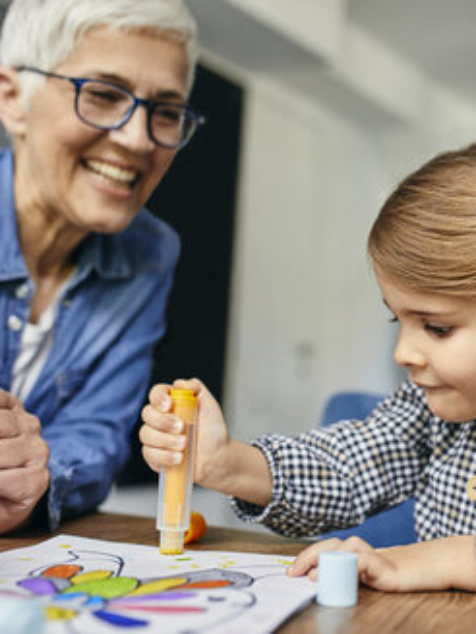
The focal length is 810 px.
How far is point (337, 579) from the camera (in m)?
0.607
